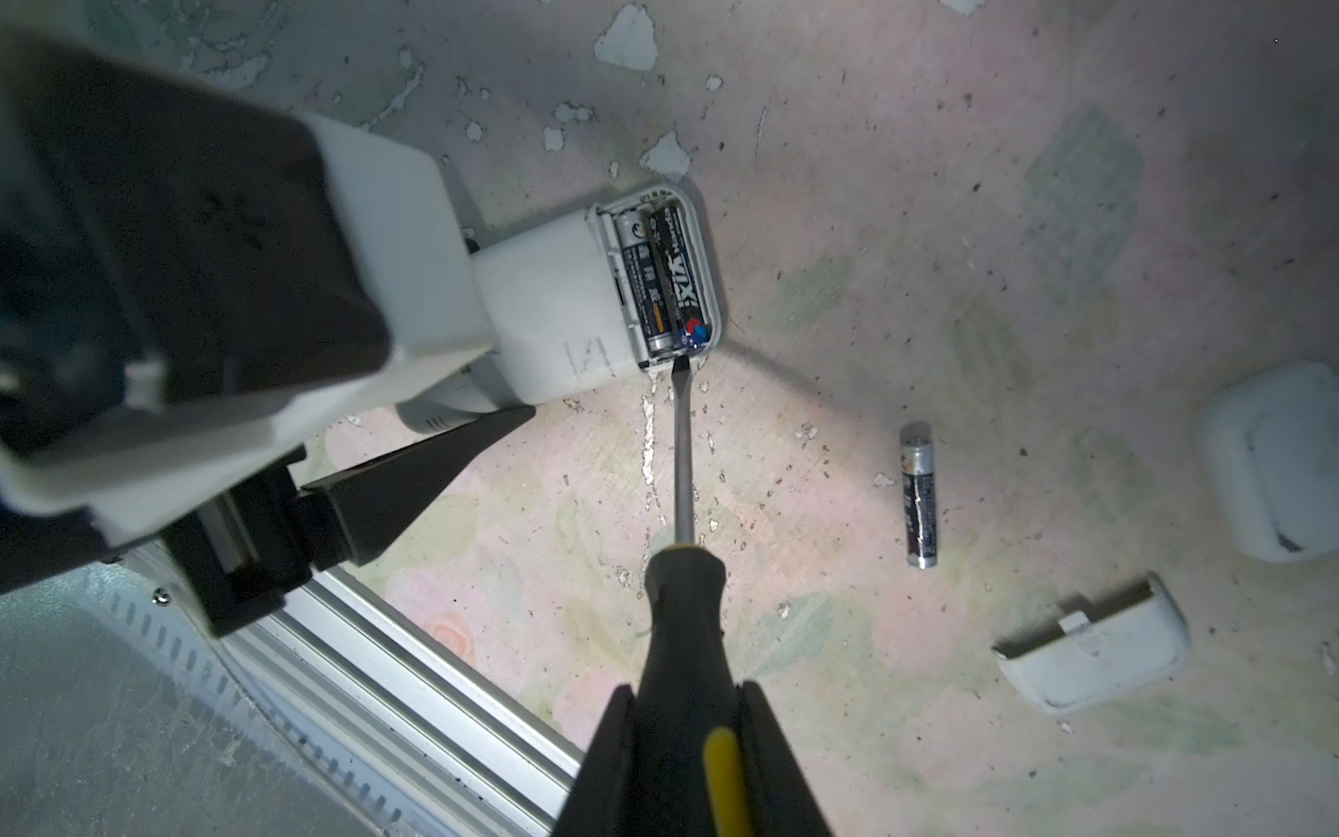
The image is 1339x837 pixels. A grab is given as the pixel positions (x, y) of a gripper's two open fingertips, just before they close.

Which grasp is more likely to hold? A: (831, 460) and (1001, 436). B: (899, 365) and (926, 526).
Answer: A

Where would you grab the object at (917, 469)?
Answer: [[869, 503], [964, 497]]

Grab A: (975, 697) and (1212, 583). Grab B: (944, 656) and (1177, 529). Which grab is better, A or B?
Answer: A

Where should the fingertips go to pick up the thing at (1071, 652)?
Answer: [[1043, 585], [1126, 702]]

